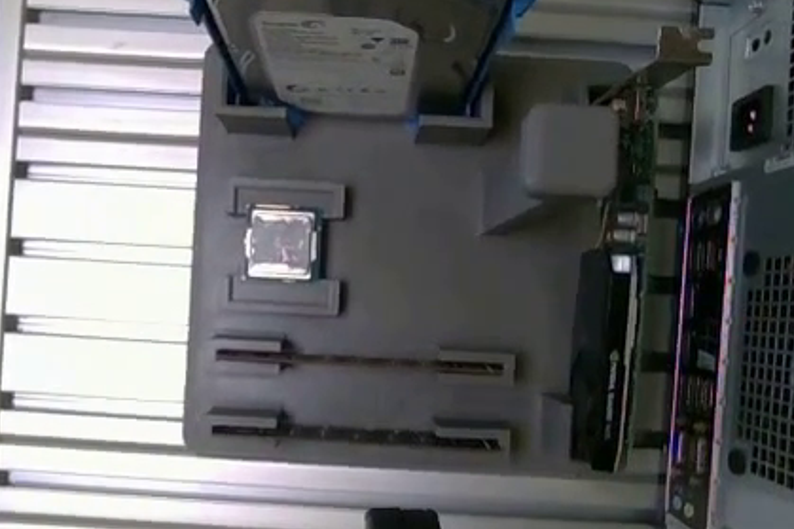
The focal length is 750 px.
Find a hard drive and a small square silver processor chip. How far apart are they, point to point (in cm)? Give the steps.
Hard drive: pixel (345, 18), depth ≈ 25.5 cm
Small square silver processor chip: pixel (283, 236), depth ≈ 36.1 cm
Difference in the image plane ≈ 7.2 cm
Depth difference = 36.1 − 25.5 = 10.6 cm
Straight-line distance = √(difference in the image plane² + depth difference²) = √(7.2² + 10.6²) = 12.8 cm
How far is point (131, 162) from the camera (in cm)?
38.0
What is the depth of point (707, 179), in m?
0.37
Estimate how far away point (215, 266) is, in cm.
37.0
